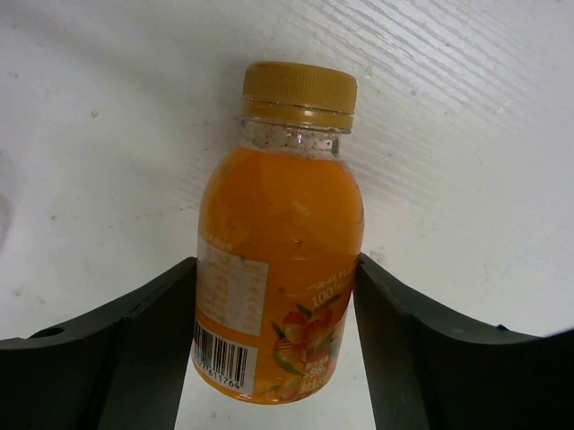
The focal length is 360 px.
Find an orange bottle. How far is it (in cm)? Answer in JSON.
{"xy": [282, 219], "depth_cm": 10.8}
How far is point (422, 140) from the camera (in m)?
0.166
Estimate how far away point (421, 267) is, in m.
0.195
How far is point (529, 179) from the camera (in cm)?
17.3
